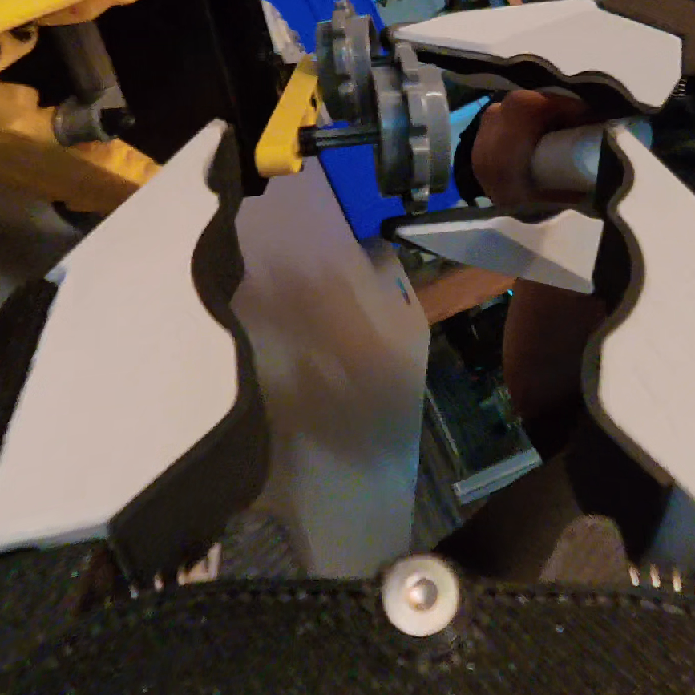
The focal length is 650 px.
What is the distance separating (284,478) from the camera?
0.841 feet

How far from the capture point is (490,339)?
4012 mm

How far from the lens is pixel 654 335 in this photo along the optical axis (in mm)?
78

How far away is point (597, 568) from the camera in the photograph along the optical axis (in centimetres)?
6.2

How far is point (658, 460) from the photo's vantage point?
6.8 centimetres

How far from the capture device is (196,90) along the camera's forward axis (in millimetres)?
146

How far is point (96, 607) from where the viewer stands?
0.218ft

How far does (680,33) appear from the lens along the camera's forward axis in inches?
6.77
